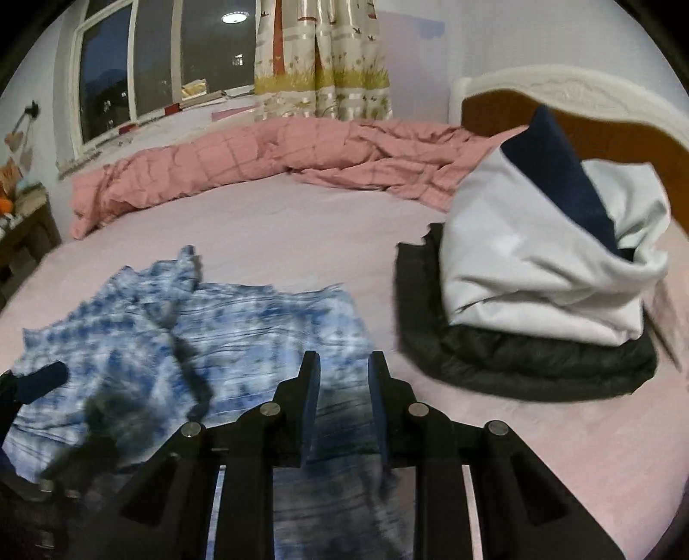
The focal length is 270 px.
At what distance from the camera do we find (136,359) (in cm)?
17.3

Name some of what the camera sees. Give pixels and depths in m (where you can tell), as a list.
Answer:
- rumpled pink quilt (259, 160): 0.799 m
- headboard (560, 108)
- window (151, 65)
- shirt (241, 328): 0.246 m

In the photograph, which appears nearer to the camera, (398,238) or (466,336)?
(466,336)

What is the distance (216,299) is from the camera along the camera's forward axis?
0.997 feet

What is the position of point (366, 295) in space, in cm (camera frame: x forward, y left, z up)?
(31.5, -2.8, -0.6)

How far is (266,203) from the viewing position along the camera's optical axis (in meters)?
0.604

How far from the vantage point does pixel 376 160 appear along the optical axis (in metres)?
0.651

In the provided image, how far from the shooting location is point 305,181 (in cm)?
73.3

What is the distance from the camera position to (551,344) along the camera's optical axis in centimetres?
16.3

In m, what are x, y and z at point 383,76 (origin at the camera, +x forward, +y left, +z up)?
(0.916, -0.185, 0.983)

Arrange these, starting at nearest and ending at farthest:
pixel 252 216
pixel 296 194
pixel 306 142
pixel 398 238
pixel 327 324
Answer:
pixel 327 324
pixel 398 238
pixel 252 216
pixel 296 194
pixel 306 142

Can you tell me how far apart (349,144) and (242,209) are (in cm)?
35.0

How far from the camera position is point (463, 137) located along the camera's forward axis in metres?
0.679

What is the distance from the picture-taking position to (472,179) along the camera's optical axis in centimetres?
24.6

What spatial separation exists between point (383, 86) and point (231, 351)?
1.268 meters

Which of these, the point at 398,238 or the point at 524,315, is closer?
the point at 524,315

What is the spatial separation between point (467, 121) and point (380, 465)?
4.721ft

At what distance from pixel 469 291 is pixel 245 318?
21.0 cm
